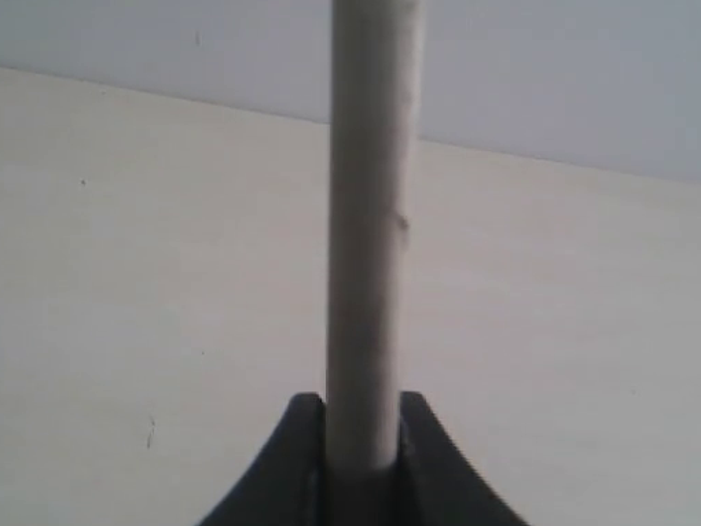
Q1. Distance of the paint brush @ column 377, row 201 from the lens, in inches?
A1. Maybe 3.1 inches.

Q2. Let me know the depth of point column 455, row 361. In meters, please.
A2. Roughly 0.339 meters.

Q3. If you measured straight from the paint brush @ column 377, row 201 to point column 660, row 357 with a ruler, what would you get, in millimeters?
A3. About 349 millimeters, straight-line.

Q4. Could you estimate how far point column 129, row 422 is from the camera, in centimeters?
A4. Around 26.9 centimeters.

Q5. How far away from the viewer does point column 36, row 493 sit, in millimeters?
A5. The depth is 238 millimeters.

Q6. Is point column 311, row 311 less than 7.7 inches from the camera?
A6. no

